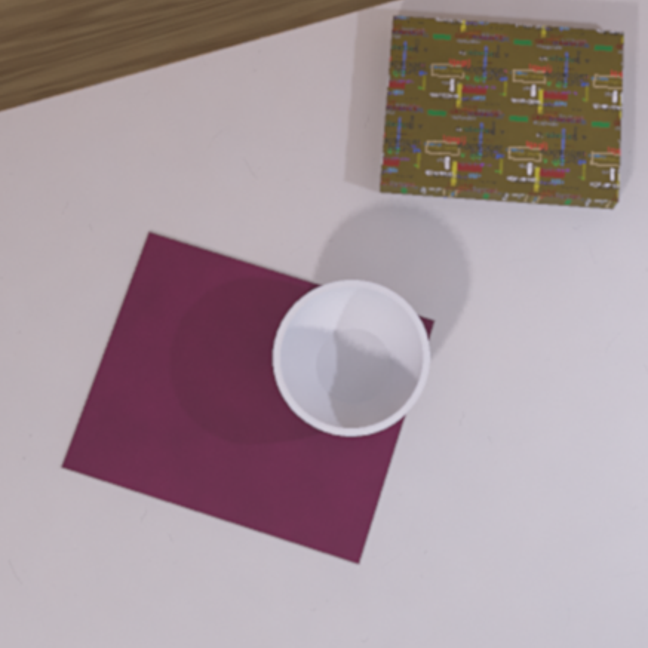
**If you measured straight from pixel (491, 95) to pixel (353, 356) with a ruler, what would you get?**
9.8 inches.

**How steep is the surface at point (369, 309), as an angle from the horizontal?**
60 deg.

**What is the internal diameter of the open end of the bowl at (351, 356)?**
4.3 inches.

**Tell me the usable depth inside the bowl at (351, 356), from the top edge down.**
2.1 inches.

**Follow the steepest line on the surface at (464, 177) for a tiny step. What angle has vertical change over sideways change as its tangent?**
0 deg.

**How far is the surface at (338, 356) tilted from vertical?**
90 deg.

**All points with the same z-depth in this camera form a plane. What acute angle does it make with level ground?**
10 deg.

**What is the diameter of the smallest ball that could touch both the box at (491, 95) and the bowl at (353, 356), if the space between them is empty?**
3.7 inches.

